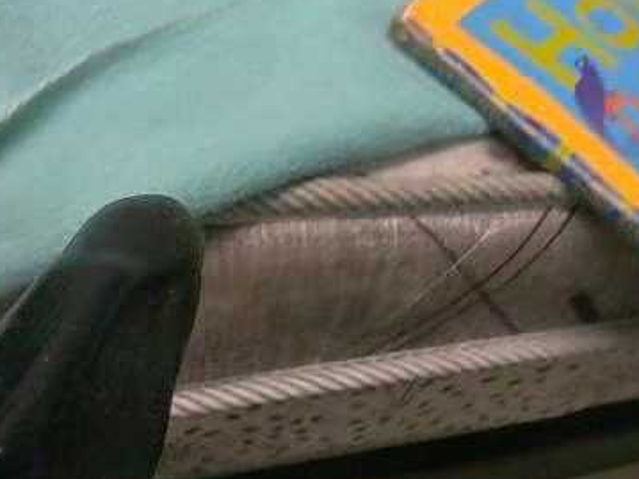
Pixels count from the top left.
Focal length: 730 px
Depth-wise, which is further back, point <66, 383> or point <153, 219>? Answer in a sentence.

Point <153, 219> sits farther back.

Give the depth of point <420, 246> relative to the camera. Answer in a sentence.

That's 24.5 centimetres.

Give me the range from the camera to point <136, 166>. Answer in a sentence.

Point <136, 166> sits about 20.9 centimetres away.

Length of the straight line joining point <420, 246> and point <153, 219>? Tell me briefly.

Close to 16.2 centimetres.

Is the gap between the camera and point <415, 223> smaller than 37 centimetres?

Yes.

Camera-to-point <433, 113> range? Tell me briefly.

Maybe 25.3 centimetres.

